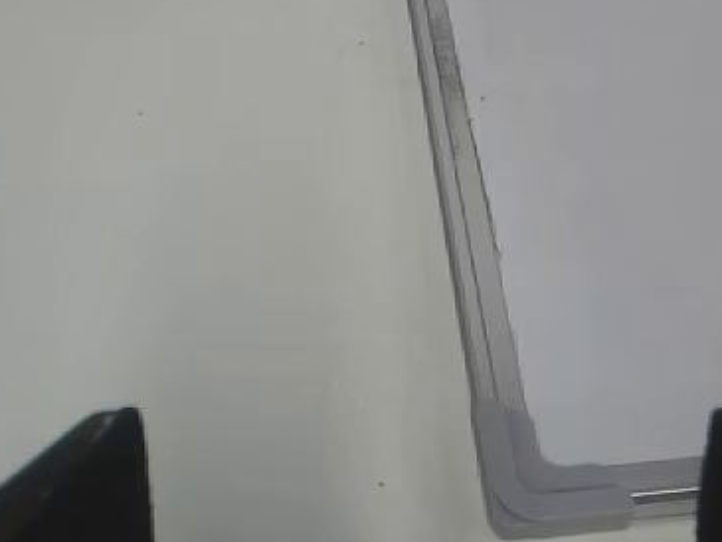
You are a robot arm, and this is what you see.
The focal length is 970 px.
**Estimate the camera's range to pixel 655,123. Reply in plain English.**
0.440 metres.

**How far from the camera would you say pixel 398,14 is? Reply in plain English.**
About 0.504 metres from the camera.

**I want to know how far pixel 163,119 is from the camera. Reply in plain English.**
It's roughly 0.474 metres from the lens.

